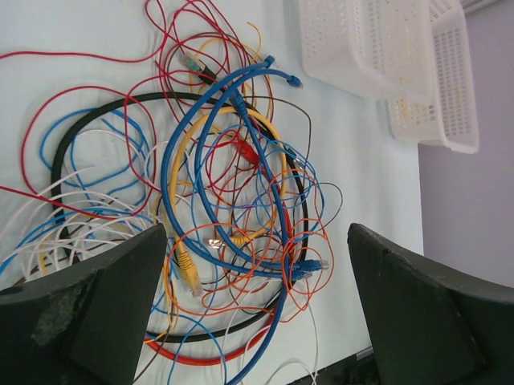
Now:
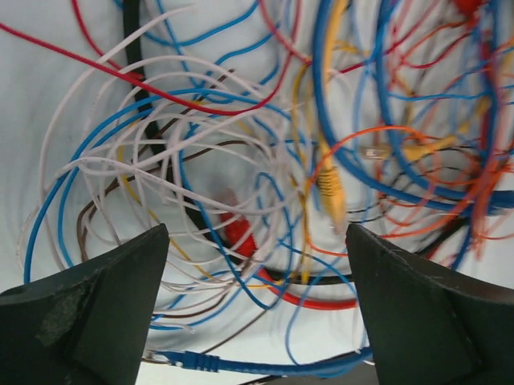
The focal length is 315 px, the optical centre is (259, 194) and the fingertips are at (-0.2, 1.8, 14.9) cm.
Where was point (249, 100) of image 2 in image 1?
[128, 213]
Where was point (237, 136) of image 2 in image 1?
[121, 234]
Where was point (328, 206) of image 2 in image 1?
[185, 277]
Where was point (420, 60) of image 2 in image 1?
[232, 187]
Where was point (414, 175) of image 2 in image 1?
[246, 256]
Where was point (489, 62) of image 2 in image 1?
[275, 185]
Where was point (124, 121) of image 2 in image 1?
[46, 229]
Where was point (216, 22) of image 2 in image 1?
[107, 174]
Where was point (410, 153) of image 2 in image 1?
[238, 241]
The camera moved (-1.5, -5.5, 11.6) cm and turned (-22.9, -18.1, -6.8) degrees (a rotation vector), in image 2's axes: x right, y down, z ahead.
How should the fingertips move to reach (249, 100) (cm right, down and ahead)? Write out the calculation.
In image 1: (128, 213)
Lens distortion: small
Corrected for the turn = (128, 213) rotated by (22.9, 18.1, 6.8) degrees = (237, 76)
Shift in y = 76 - 100 = -24 px
Pixels from centre = 76 - 194 = -118 px
Depth = (focal length × move down - pixels from centre × move ahead) / shift = (315 × (-5.5) - (-118) × 11.6) / (-24) = (-1732.5 - (-1368.8)) / (-24) = -363.7 / (-24) = 15.2 cm
Right of the camera = (x - centre x) × depth / focal length = (249 - 259) × 15.2 / 315 = -0.5 cm
Down from the camera = (y - centre y) × depth / focal length = (100 - 194) × 15.2 / 315 = -4.5 cm
From the fingertips = (right, down, depth) - fingertips = (-0.5, -4.5, 15.2) - (-0.2, 1.8, 14.9) = (-0.3, -6.3, 0.3) cm
Between the fingers? no
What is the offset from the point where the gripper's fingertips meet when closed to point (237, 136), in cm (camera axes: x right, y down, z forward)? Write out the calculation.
In image 1: (121, 234)
Lens distortion: small
Corrected for the turn = (121, 234) rotated by (22.9, 18.1, 6.8) degrees = (230, 96)
Shift in y = 96 - 136 = -40 px
Pixels from centre = 96 - 194 = -98 px
Depth = (focal length × move down - pixels from centre × move ahead) / shift = (315 × (-5.5) - (-98) × 11.6) / (-40) = (-1732.5 - (-1136.8)) / (-40) = -595.7 / (-40) = 14.9 cm
Right of the camera = (x - centre x) × depth / focal length = (237 - 259) × 14.9 / 315 = -1.0 cm
Down from the camera = (y - centre y) × depth / focal length = (136 - 194) × 14.9 / 315 = -2.7 cm
From the fingertips = (right, down, depth) - fingertips = (-1.0, -2.7, 14.9) - (-0.2, 1.8, 14.9) = (-0.8, -4.5, 0.0) cm
Between the fingers? no
